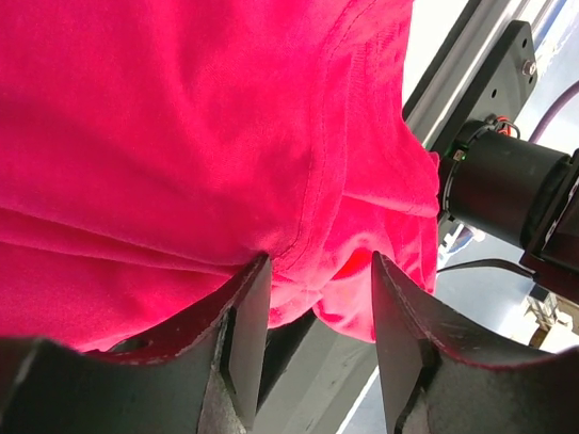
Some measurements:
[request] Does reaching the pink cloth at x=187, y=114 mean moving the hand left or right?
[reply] left
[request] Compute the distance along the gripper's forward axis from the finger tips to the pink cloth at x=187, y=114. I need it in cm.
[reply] 1.9
